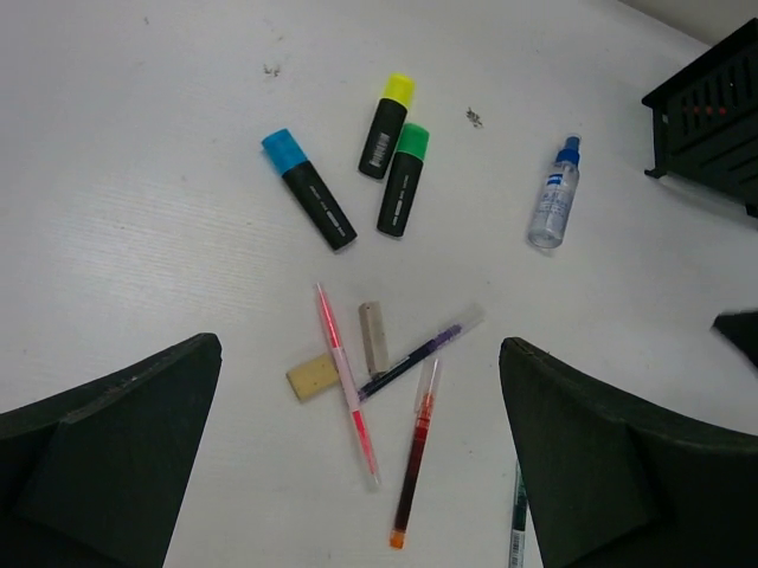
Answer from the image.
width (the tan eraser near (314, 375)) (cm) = 2.3
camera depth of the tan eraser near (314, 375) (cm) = 33.3
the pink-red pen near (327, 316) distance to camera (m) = 0.352
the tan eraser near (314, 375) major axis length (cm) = 3.3
